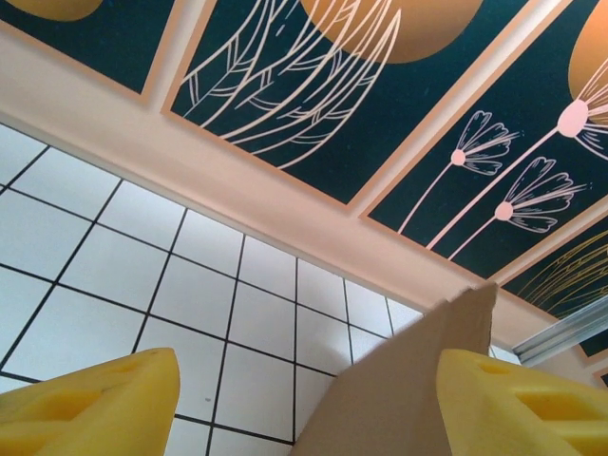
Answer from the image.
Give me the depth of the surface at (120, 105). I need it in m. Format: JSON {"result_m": 0.516}
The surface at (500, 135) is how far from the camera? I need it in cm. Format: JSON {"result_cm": 54.7}
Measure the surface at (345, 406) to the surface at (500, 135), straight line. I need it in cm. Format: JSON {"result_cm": 43.3}
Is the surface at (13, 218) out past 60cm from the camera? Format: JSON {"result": false}
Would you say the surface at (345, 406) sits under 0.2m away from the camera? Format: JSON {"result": false}
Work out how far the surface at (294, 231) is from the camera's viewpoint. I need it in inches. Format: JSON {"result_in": 26.1}
